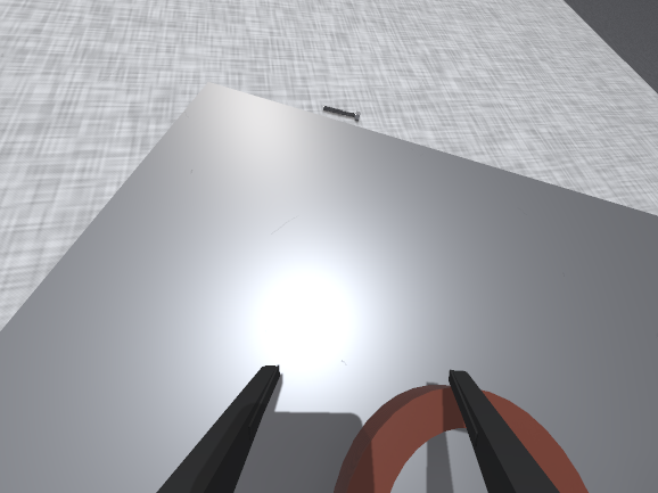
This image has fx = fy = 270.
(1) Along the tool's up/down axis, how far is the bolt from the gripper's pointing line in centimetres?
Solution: up by 13.0 centimetres
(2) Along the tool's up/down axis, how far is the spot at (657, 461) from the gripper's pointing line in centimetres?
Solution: down by 6.6 centimetres
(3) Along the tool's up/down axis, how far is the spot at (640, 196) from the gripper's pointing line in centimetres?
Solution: up by 6.2 centimetres
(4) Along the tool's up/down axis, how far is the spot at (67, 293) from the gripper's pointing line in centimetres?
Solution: up by 2.6 centimetres
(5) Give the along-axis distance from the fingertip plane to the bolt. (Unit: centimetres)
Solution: around 13.2 centimetres
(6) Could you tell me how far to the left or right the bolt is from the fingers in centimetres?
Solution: left by 1.9 centimetres
